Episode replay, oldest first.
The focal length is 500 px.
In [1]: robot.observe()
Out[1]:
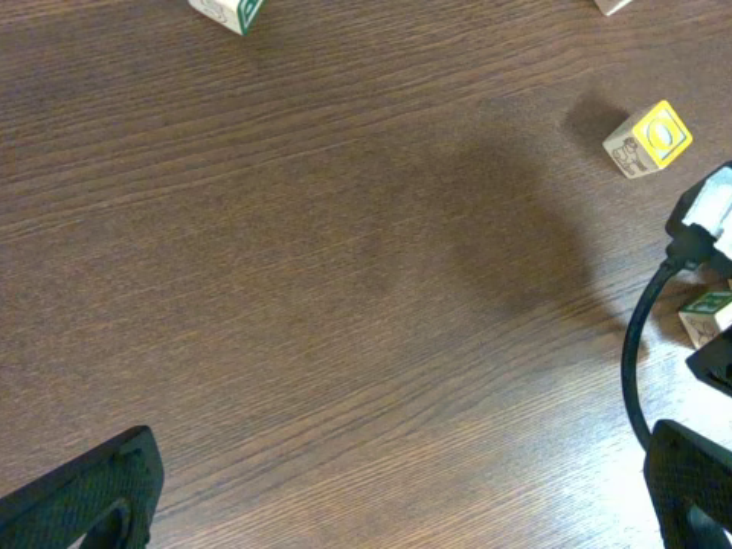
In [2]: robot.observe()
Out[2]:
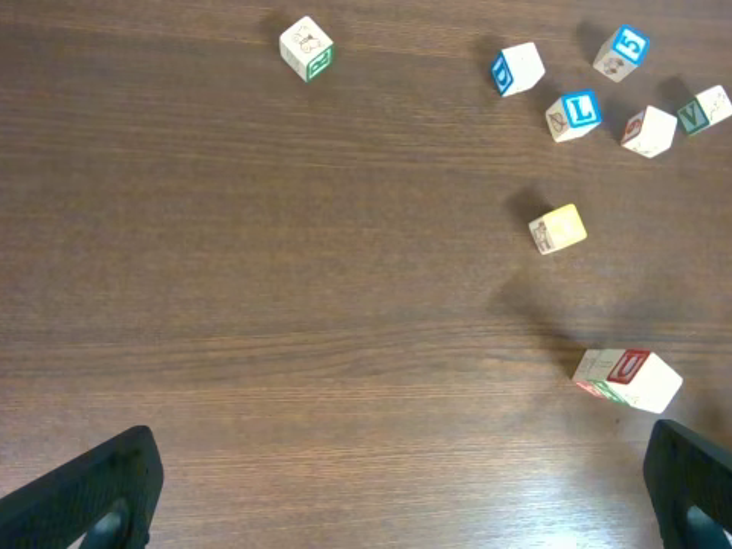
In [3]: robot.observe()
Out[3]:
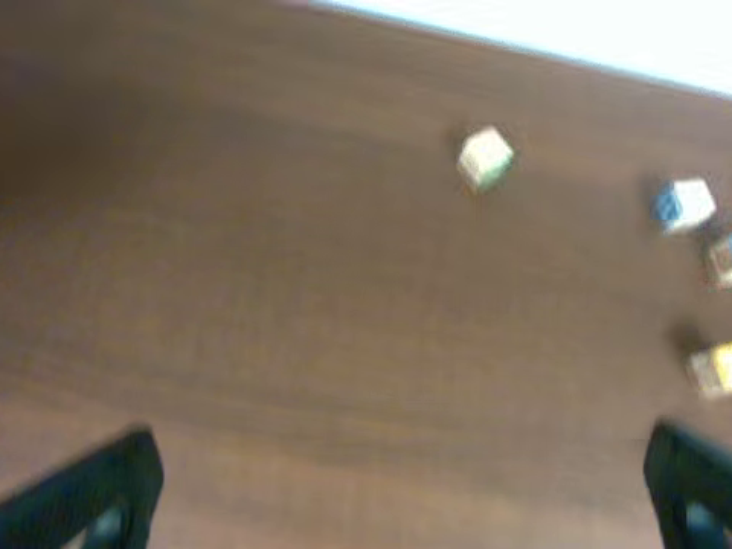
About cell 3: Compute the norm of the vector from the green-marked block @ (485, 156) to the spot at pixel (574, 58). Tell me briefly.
roughly 19.1 centimeters
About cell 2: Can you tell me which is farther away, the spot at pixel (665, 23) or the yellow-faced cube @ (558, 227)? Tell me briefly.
Probably the spot at pixel (665, 23).
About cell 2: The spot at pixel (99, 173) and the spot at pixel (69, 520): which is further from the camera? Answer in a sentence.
That would be the spot at pixel (99, 173).
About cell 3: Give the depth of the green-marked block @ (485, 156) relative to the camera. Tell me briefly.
About 40.7 centimeters.
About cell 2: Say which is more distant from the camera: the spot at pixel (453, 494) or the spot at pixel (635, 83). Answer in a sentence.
The spot at pixel (635, 83) is further.
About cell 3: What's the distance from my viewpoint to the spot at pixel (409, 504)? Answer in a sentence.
The depth is 33.1 centimeters.
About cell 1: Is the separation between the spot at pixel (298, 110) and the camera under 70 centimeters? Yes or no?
yes
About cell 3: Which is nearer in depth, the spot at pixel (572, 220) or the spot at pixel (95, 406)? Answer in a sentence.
The spot at pixel (95, 406) is closer to the camera.
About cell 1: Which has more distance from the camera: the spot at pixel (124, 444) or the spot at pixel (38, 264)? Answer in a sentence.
The spot at pixel (38, 264) is further.
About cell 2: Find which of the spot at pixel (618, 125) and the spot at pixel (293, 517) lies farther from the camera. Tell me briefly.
The spot at pixel (618, 125), I'd say.
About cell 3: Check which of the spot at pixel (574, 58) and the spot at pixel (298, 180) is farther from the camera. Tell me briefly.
Farther: the spot at pixel (574, 58)
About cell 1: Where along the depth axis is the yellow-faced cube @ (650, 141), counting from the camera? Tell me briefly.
Roughly 27.3 centimeters from the viewpoint.
